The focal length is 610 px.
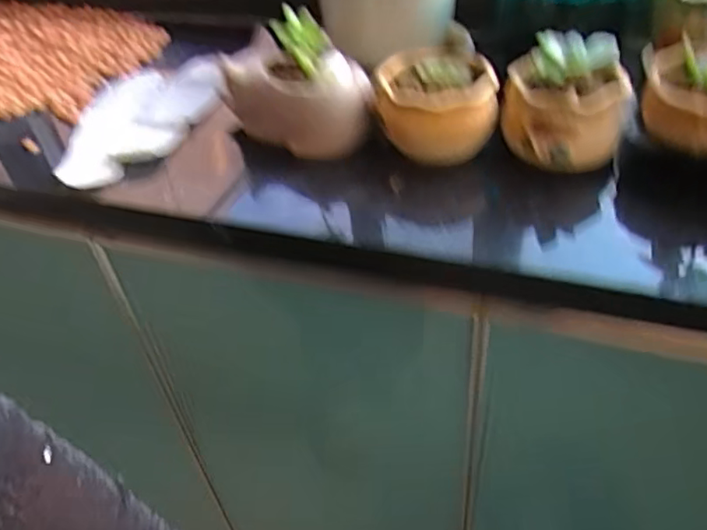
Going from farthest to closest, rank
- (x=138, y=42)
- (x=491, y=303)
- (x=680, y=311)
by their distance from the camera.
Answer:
(x=138, y=42)
(x=491, y=303)
(x=680, y=311)

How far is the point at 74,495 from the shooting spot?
0.342 metres

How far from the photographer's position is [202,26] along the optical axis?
804mm

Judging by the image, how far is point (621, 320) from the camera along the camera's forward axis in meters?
0.428

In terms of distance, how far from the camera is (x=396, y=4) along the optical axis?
54.1 cm

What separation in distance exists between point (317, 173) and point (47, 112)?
30.5 cm

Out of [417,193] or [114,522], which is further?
[417,193]

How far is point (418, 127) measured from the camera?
18.90 inches

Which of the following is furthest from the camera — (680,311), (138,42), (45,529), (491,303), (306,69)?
(138,42)

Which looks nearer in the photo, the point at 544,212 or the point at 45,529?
the point at 45,529

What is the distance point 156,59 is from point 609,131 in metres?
0.512

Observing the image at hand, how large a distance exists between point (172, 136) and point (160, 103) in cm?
5.3

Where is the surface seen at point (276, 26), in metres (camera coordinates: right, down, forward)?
(-0.061, -0.189, 0.479)

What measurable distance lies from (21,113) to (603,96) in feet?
1.876

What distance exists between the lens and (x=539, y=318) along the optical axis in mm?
458

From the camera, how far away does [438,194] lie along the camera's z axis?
1.786 feet

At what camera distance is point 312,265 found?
49.5cm

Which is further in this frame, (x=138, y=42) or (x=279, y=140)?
(x=138, y=42)

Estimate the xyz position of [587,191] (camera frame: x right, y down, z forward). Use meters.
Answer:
(0.200, -0.063, 0.518)

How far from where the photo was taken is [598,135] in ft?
1.554

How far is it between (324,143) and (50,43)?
44.0cm

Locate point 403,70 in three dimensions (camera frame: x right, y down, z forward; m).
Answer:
(0.044, -0.170, 0.530)

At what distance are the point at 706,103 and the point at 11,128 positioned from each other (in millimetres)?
630
